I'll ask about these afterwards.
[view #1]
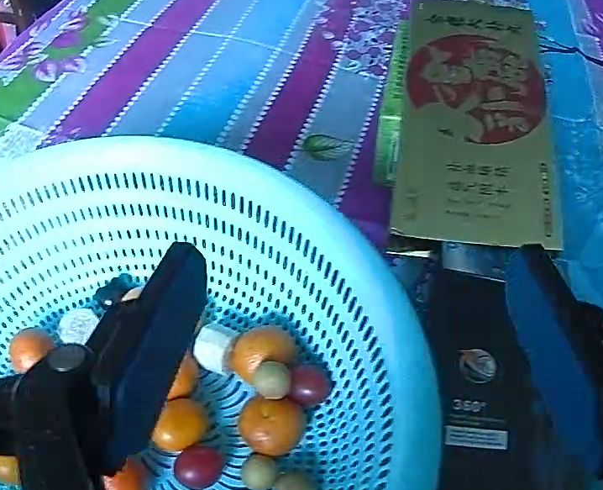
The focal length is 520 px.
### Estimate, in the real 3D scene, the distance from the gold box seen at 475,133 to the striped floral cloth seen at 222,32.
~37.7 cm.

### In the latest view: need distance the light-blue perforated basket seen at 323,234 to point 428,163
~10.1 cm.

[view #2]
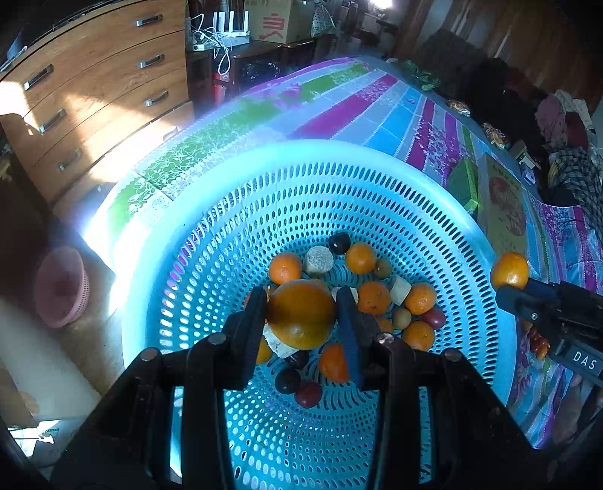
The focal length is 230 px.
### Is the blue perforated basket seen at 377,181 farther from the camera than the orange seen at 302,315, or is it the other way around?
The blue perforated basket.

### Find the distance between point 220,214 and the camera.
~18.1 cm.

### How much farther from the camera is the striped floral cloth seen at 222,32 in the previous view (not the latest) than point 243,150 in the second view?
25.5 cm.

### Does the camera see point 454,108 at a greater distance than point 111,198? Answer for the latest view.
Yes.

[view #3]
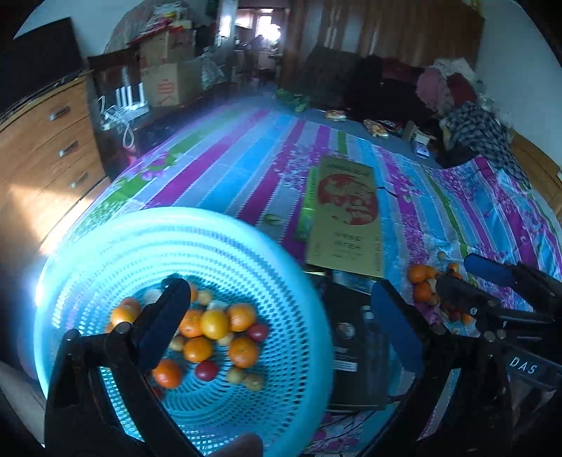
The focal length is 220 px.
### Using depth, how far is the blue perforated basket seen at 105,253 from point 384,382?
~39.4 cm.

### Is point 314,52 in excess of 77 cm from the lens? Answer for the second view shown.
Yes.

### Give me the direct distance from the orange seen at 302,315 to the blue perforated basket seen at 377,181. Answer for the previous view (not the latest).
~19.8 cm.

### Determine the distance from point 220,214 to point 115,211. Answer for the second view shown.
~20.4 cm.

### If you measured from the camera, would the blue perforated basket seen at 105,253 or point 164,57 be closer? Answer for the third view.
The blue perforated basket seen at 105,253.

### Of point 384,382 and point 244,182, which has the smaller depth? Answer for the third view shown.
Point 384,382.

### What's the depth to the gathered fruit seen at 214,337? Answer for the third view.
~23.3 cm.

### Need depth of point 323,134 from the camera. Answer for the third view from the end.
~50.1 cm.

